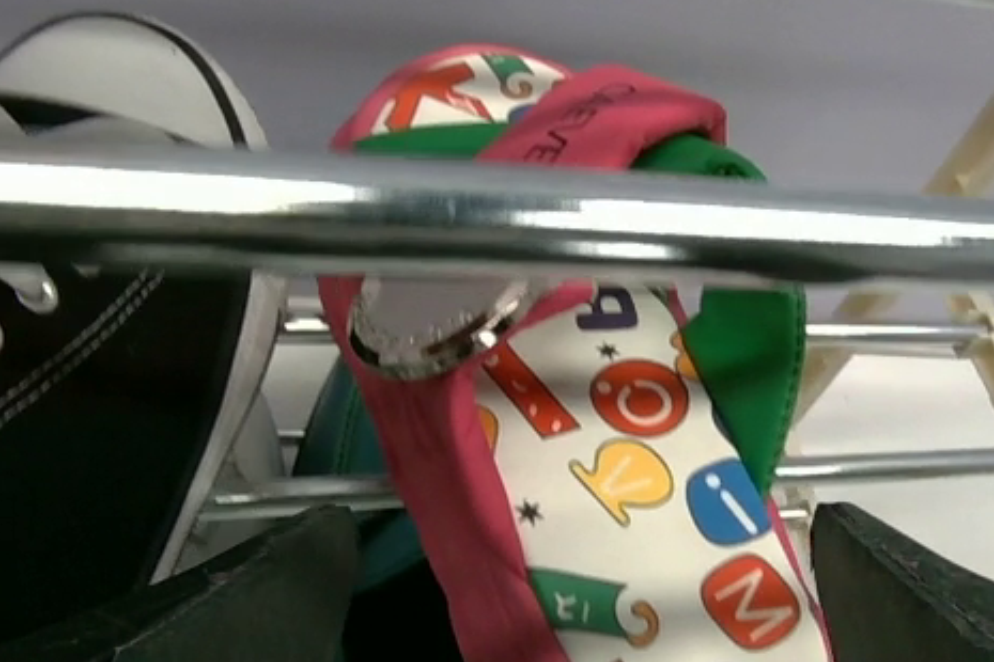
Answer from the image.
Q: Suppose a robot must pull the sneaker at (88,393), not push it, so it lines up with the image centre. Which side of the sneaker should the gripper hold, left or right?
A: right
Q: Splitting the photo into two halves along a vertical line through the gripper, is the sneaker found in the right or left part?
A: left
